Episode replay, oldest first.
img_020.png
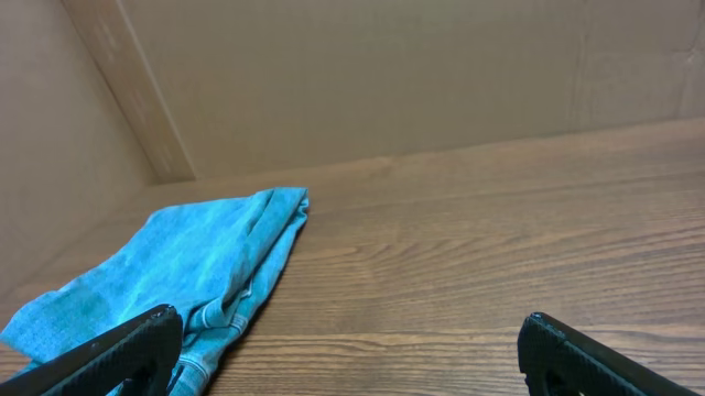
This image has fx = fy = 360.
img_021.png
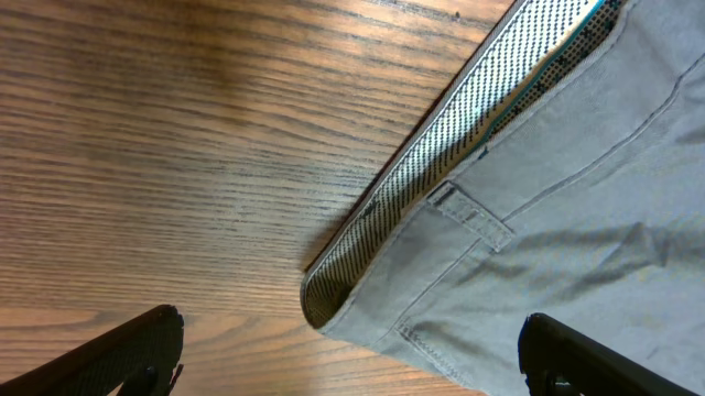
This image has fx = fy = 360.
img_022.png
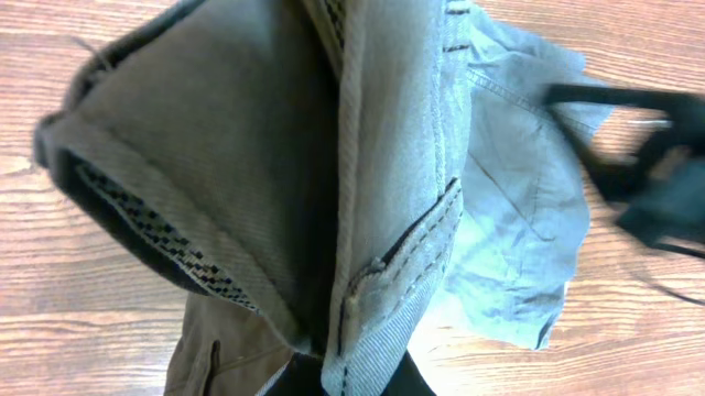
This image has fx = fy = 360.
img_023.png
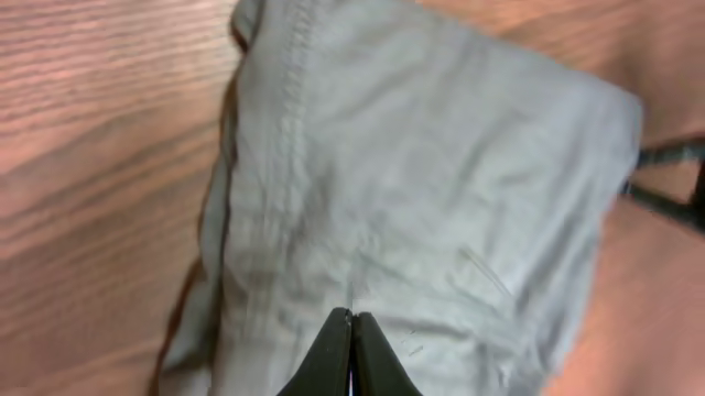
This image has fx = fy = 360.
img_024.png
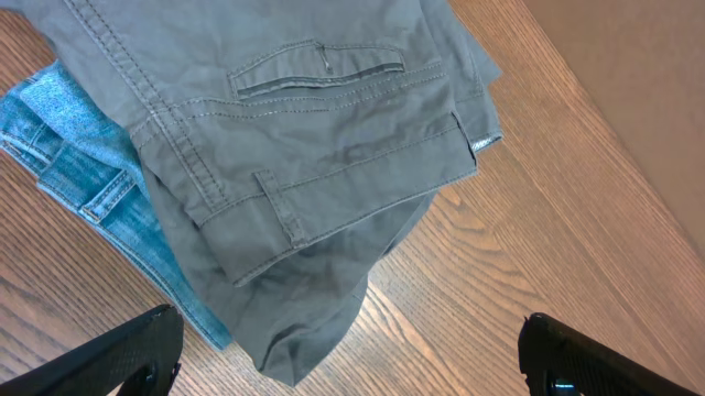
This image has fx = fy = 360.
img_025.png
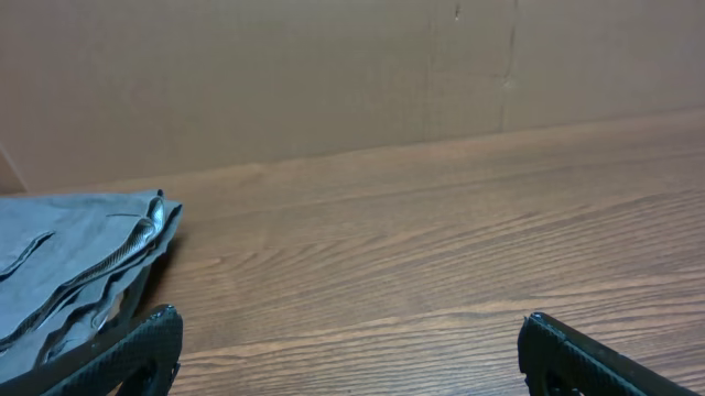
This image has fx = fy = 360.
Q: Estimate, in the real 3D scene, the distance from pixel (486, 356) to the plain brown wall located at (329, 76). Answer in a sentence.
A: Taking depth into account, pixel (486, 356) and the plain brown wall located at (329, 76) are 45.1 centimeters apart.
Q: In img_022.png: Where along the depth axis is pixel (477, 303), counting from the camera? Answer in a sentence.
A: Pixel (477, 303) has a depth from the camera of 35.6 centimeters.
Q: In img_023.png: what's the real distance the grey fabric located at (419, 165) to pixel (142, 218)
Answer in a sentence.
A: The grey fabric located at (419, 165) and pixel (142, 218) are 16.3 centimeters apart.
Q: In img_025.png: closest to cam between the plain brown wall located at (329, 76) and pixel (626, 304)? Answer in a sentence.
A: From the camera's viewpoint, the closer of the plain brown wall located at (329, 76) and pixel (626, 304) is pixel (626, 304).
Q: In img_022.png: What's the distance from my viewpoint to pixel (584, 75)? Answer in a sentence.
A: Measured from the camera, pixel (584, 75) is 35.2 centimeters away.
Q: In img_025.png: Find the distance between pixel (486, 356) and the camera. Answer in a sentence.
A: Pixel (486, 356) lies at roughly 26.7 centimeters from the camera.
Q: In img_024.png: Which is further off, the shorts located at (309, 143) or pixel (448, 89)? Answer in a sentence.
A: Of the shorts located at (309, 143) and pixel (448, 89), the one sitting further away is pixel (448, 89).
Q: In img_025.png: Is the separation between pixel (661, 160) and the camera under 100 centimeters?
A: yes
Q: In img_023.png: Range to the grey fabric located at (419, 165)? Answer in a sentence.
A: The photo places the grey fabric located at (419, 165) at a depth of 23.3 centimeters.
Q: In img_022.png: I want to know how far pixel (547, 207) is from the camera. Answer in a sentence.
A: Pixel (547, 207) lies at roughly 35.6 centimeters from the camera.
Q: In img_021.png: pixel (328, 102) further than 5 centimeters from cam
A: yes
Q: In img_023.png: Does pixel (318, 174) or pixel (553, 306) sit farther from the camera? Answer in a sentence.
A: Between pixel (318, 174) and pixel (553, 306), the greater distance from the camera belongs to pixel (553, 306).
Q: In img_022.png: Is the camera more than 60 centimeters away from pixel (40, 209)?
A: no
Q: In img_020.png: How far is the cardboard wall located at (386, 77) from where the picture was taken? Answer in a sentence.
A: Seen from the camera, the cardboard wall located at (386, 77) lies at a depth of 55.4 centimeters.
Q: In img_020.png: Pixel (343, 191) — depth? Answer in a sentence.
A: Seen from the camera, pixel (343, 191) lies at a depth of 54.2 centimeters.
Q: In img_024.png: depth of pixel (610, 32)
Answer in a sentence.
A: The z-distance from the camera to pixel (610, 32) is 39.3 centimeters.
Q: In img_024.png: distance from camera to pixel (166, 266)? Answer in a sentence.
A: From where the picture was taken, pixel (166, 266) is about 22.0 centimeters away.
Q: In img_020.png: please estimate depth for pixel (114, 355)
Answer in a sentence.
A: From the lens, pixel (114, 355) is about 6.9 centimeters away.
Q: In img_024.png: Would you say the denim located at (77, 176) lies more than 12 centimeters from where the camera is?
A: yes
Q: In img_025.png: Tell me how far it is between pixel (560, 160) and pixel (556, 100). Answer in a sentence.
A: In the real scene, pixel (560, 160) and pixel (556, 100) are separated by 17.4 centimeters, point to point.
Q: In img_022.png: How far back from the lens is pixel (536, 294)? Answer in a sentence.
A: In camera coordinates, pixel (536, 294) has a depth of 36.9 centimeters.
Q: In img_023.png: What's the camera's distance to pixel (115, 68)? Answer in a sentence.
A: The camera sees pixel (115, 68) at a depth of 16.8 centimeters.
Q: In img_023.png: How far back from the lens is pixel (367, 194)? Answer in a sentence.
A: Pixel (367, 194) lies at roughly 22.3 centimeters from the camera.
